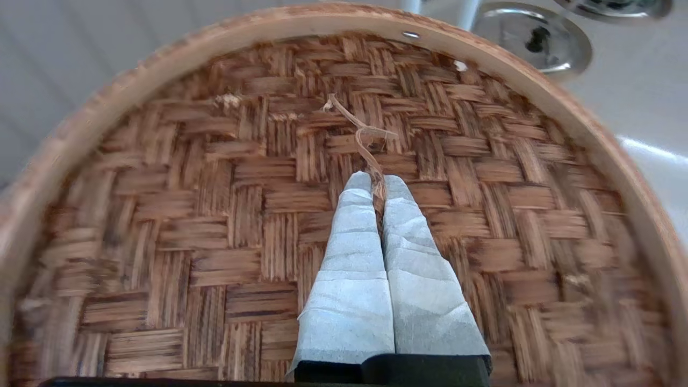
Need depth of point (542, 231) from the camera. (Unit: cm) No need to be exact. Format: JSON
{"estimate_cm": 16}

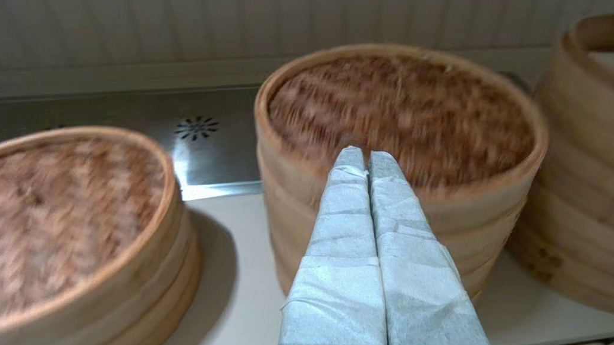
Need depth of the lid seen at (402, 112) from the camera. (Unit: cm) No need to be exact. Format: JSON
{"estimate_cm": 36}

